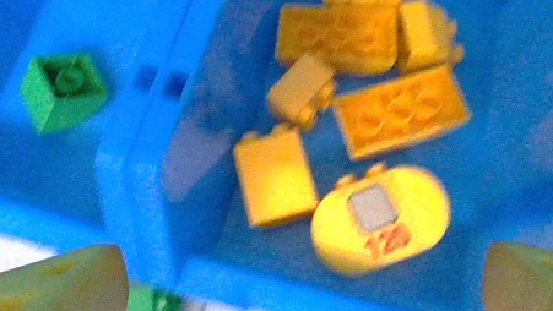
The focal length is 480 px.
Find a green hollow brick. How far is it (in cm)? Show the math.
Position in the image: (64, 88)
Opposite edges: (26, 103), (100, 73)
Span in pixels = √((100 − 26)² + (103 − 73)²) = 80 px
Actual span ≈ 4.1 cm
Depth = focal length × actual span ÷ span in pixels = 480 × 4.1 ÷ 80 = 24.6 cm
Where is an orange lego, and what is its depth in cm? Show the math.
Position in the image: (407, 110)
Opposite edges: (342, 131), (461, 93)
Span in pixels = √((461 − 342)² + (131 − 93)²) = 125 px
Actual span ≈ 6.5 cm
Depth = focal length × actual span ÷ span in pixels = 480 × 6.5 ÷ 125 = 25.0 cm
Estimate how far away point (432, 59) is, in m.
0.25
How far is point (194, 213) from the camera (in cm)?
19.4
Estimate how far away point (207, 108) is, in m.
0.18
